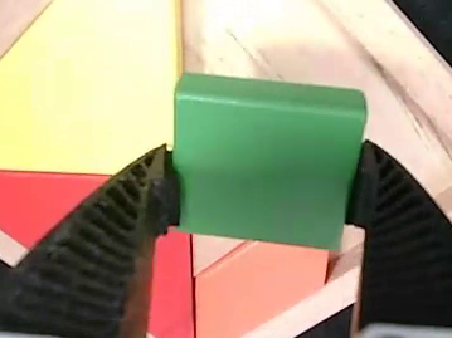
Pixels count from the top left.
Determine whether the green square is wider than 0.84in.
Yep
What's the camera depth reading for the square wooden tray (inches)? No need to be exact. Digits only.
5
